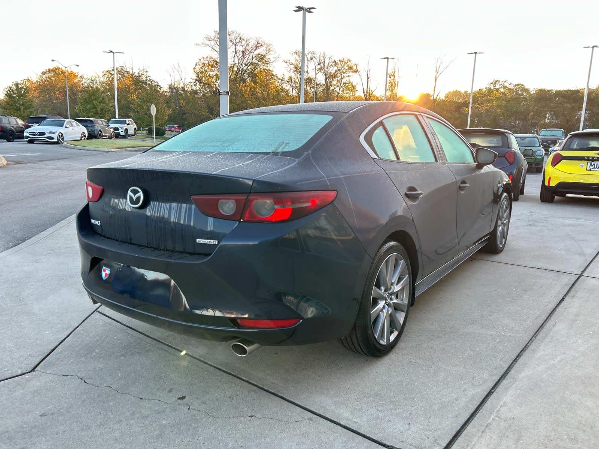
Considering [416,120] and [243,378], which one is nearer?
[243,378]

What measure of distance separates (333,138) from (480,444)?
1692 mm

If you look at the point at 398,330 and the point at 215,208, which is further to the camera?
the point at 398,330

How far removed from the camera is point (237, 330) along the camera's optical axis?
7.34ft

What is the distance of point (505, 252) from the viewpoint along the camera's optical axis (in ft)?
17.7

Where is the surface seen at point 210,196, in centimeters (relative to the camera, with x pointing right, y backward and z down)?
(-42, -221, -13)

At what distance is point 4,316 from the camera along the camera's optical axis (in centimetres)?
349

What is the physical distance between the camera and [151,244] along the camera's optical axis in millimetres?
2420

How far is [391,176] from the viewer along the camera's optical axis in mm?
2883

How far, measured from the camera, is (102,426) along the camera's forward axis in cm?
225

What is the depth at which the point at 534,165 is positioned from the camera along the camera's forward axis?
58.4 feet

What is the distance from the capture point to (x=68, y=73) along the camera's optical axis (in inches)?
2665

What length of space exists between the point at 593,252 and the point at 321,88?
1673 inches

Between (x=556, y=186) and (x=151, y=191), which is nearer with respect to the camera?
(x=151, y=191)

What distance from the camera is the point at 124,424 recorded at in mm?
2260

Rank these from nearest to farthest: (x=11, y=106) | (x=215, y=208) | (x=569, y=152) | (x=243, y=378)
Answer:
(x=215, y=208) < (x=243, y=378) < (x=569, y=152) < (x=11, y=106)

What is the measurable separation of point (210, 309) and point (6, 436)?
1114 mm

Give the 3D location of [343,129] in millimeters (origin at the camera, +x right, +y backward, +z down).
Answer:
(259, -2746, -558)

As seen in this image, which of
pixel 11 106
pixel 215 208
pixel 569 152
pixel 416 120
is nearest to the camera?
pixel 215 208

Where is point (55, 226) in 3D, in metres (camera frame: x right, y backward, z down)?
(-3.31, -6.33, 0.02)

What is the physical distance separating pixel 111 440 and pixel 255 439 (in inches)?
26.0

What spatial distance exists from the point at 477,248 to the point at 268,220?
9.91 feet

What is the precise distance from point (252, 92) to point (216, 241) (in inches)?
1811
